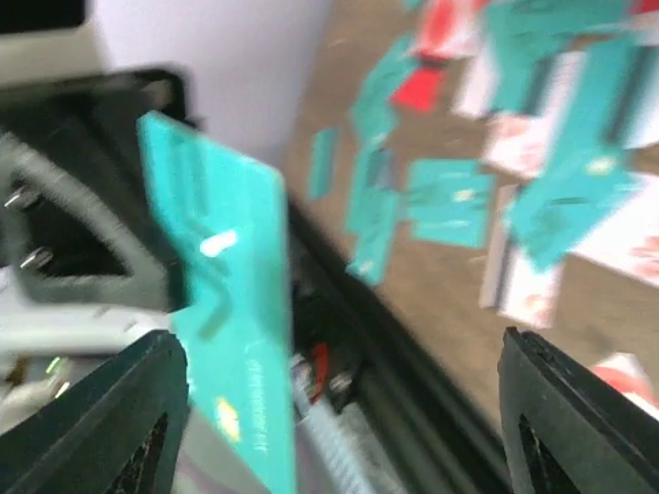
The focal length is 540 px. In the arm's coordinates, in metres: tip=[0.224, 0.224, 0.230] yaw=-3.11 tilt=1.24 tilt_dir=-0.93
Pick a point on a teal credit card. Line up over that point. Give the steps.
Teal credit card: at (217, 200)
Spot straight below the gripper: right of the image
Error right in the image ≈ -0.015 m
Error up in the image ≈ 0.032 m
Image right, in the arm's axes = (cos(yaw), sin(yaw)) = (cos(-3.11), sin(-3.11)) = (-1.000, -0.032)
Image up, in the arm's axes = (-sin(yaw), cos(yaw)) = (0.032, -1.000)
Move = error right * image right + error up * image up = -0.015 * (-1.000, -0.032) + 0.032 * (0.032, -1.000) = (0.016, -0.032) m
New position = tip + move = (0.224, 0.224) + (0.016, -0.032) = (0.240, 0.192) m
Distance to move = sqrt(0.016^2 + (-0.032)^2) = 0.036 m
Lined up before moving (within 0.02 m)? 0.036 >= 0.02, so no
